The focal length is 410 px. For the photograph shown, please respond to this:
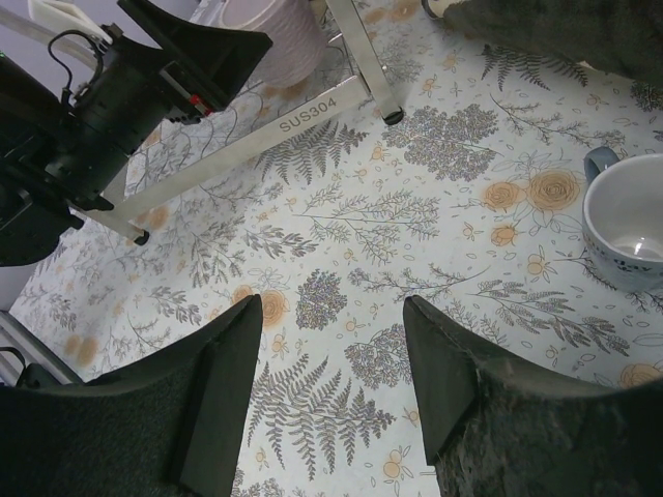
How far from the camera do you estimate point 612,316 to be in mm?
286

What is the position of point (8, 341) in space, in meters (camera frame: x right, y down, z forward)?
(-0.508, 0.137, 0.624)

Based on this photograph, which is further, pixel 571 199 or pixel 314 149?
pixel 314 149

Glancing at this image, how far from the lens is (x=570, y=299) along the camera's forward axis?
0.990ft

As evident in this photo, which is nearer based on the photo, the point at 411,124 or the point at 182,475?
the point at 182,475

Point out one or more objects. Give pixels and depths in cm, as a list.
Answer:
- cloth [342,206]: 43.5 cm
- blue mug [627,223]: 27.9 cm

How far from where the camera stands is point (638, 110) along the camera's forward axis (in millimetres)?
333

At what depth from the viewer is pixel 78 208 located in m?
0.369

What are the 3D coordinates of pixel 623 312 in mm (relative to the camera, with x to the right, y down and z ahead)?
(204, 42, 283)

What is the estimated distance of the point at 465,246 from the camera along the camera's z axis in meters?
0.355

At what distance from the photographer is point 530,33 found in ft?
1.001

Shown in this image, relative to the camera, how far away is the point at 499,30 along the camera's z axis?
12.89 inches

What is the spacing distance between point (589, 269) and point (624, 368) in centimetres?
7.3

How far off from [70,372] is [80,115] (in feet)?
1.235

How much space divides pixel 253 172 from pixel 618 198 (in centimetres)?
39.8

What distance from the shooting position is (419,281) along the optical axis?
1.188 ft

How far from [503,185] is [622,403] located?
1.146ft
